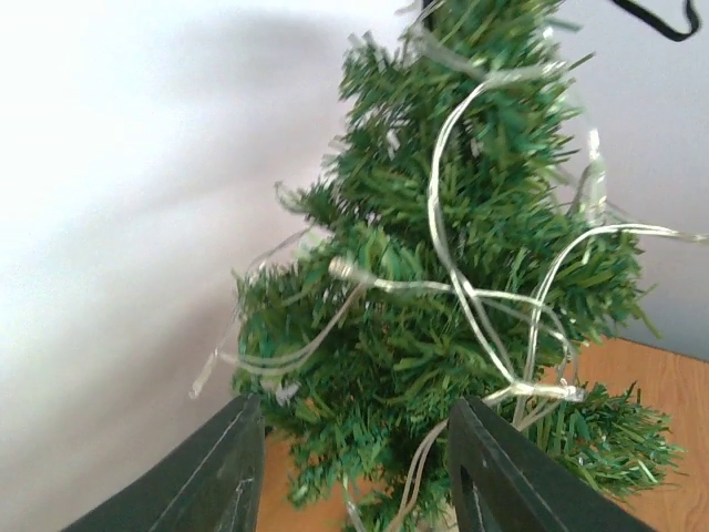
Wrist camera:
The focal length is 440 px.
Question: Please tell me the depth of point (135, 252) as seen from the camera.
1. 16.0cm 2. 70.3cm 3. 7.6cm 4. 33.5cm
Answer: 4. 33.5cm

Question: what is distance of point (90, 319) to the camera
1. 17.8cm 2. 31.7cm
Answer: 2. 31.7cm

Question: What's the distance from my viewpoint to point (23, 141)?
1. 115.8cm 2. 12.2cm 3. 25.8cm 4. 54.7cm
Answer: 3. 25.8cm

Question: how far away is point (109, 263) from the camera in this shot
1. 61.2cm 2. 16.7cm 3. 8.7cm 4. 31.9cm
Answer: 4. 31.9cm

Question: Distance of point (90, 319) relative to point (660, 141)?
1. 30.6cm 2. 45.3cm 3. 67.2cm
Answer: 3. 67.2cm

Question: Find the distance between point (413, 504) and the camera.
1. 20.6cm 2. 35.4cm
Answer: 1. 20.6cm

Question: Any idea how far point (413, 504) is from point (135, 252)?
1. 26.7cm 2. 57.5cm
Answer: 1. 26.7cm

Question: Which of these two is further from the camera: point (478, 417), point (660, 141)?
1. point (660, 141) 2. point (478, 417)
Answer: 1. point (660, 141)

